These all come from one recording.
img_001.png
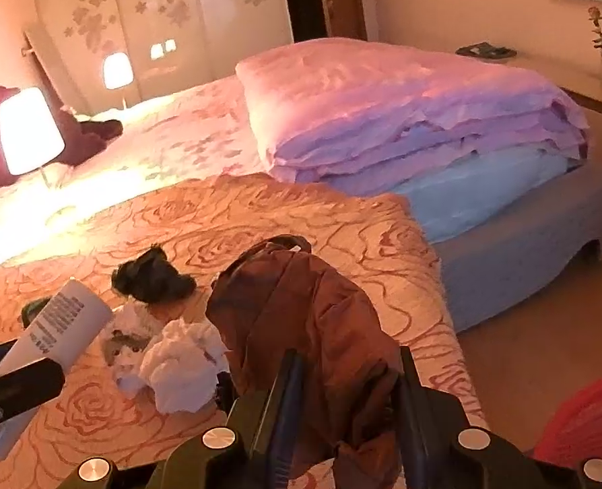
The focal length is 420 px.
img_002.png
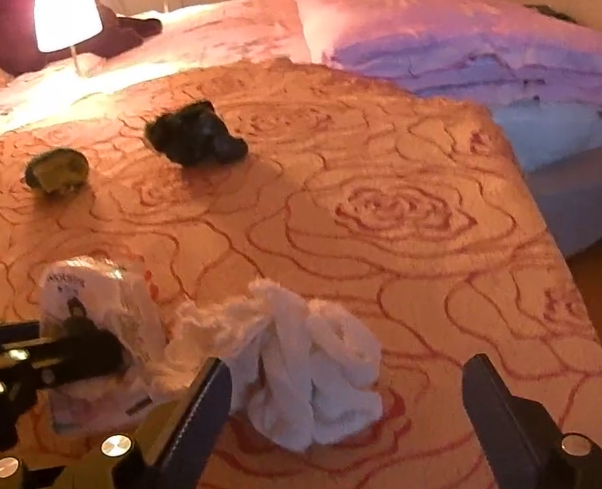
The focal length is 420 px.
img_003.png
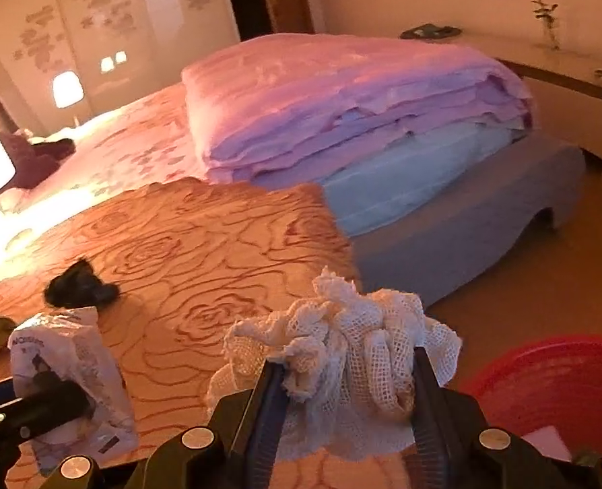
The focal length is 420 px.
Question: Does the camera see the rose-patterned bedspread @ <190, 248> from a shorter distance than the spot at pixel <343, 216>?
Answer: Yes

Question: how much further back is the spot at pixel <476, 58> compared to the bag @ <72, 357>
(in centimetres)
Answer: 78.0 centimetres

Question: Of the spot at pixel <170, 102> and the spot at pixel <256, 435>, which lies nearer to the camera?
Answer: The spot at pixel <256, 435>

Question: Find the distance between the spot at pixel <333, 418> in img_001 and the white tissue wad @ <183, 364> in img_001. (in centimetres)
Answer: 15.7 centimetres

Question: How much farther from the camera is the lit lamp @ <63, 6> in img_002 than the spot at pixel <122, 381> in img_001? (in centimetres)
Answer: 47.9 centimetres

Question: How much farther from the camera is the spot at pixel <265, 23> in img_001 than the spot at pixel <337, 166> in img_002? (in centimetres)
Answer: 312.5 centimetres

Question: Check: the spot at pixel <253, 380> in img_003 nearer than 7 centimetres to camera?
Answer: No

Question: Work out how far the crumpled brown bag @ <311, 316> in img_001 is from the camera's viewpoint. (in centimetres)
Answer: 11.7 centimetres

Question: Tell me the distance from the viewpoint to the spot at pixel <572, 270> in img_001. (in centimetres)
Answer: 107.9 centimetres

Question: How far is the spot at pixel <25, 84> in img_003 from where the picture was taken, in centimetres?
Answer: 293.6 centimetres

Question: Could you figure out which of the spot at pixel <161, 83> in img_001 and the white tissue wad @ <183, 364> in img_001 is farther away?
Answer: The spot at pixel <161, 83> in img_001

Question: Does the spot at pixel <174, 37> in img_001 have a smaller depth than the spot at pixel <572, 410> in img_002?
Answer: No

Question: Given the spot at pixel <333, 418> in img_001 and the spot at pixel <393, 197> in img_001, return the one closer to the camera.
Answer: The spot at pixel <333, 418> in img_001

